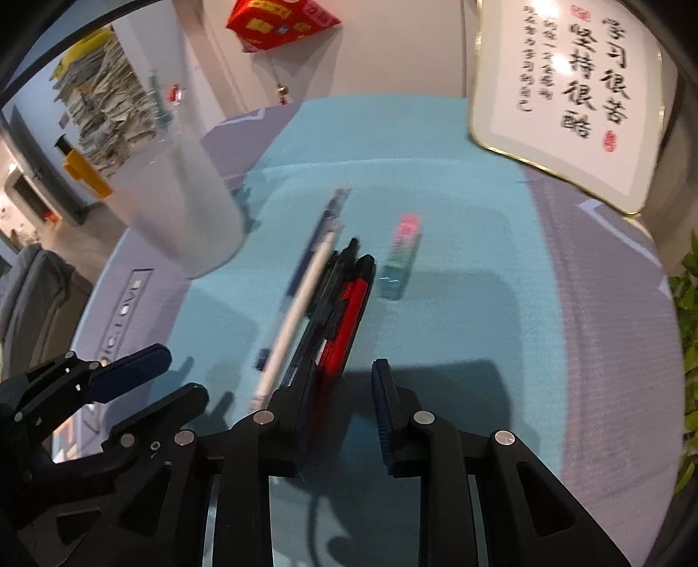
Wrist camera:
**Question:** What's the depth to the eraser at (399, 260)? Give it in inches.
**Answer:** 5.3 in.

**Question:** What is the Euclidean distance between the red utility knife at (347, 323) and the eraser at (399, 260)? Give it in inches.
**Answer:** 1.6 in.

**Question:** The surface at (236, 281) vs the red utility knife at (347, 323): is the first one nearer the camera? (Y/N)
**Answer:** N.

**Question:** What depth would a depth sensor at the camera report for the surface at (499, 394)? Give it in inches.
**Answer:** 4.4 in.

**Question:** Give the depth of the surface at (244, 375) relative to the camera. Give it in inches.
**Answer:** 5.5 in.

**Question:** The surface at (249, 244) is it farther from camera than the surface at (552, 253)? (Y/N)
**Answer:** Y.

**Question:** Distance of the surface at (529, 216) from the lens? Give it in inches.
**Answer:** 6.1 in.

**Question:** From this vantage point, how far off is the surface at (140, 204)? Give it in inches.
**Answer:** 4.5 in.

